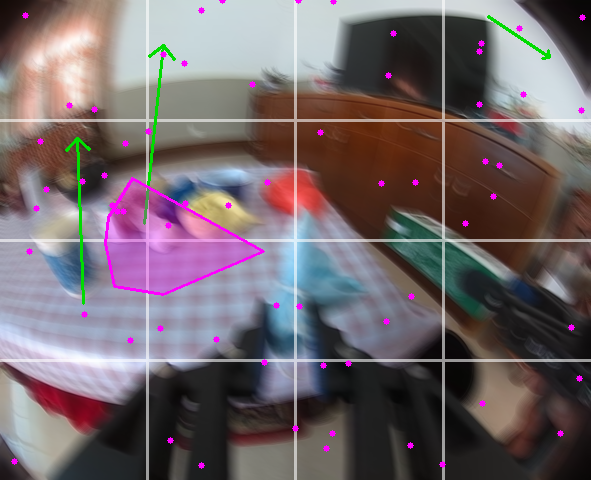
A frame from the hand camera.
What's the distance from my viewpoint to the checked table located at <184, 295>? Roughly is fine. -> The checked table located at <184, 295> sits about 21 cm away.
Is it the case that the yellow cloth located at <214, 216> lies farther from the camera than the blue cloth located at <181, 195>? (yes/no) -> No
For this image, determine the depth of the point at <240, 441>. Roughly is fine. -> About 34 cm.
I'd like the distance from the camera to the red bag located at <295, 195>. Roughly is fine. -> Around 33 cm.
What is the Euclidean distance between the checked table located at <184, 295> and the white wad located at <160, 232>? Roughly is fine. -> Around 10 cm.
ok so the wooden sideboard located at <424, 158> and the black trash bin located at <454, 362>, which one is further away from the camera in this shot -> The wooden sideboard is the farther one.
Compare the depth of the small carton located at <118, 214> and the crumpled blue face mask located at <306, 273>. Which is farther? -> The small carton lies farther out.
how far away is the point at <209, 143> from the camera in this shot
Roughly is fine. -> Close to 235 cm.
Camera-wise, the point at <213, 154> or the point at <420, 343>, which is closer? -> The point at <420, 343> is nearer.
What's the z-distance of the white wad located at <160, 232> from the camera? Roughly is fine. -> Approximately 25 cm.
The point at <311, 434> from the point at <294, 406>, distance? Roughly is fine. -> Around 13 cm, point to point.
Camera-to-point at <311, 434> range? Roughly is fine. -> That's 44 cm.
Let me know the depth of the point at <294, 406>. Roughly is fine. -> Somewhere near 42 cm.
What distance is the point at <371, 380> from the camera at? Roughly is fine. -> Somewhere near 6 cm.
